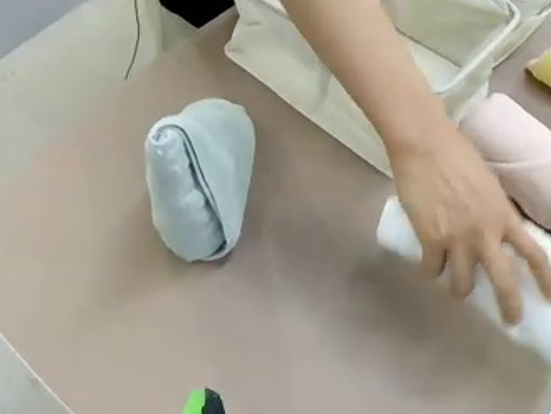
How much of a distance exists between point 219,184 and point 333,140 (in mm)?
197

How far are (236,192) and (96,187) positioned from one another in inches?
6.32

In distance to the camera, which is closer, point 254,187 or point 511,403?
point 511,403

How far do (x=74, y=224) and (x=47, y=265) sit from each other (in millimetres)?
50

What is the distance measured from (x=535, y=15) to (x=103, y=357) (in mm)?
667

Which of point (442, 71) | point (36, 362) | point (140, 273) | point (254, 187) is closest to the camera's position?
point (36, 362)

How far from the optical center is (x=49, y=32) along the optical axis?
191.2 cm

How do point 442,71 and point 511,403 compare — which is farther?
point 442,71

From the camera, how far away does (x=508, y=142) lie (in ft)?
2.026

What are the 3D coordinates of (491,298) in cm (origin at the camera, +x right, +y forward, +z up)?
(22.4, 60.2, -9.5)

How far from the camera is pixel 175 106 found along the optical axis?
68.6 centimetres

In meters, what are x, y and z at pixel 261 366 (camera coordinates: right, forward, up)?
(-0.015, 0.550, -0.146)

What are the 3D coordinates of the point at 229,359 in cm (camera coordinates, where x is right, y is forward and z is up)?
(-4.5, 55.1, -13.9)

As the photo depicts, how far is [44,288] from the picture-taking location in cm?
56.7

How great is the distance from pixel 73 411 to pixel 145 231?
191 millimetres

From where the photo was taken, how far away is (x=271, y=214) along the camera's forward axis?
2.063 ft

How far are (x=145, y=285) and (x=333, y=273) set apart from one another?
0.610 ft

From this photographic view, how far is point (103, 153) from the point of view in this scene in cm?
64.8

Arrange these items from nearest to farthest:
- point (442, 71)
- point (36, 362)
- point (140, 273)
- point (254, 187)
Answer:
point (36, 362), point (140, 273), point (254, 187), point (442, 71)

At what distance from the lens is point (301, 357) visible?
55.7 cm

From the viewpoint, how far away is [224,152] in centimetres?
56.4

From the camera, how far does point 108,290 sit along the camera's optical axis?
572mm

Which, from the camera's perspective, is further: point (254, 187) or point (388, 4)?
point (388, 4)
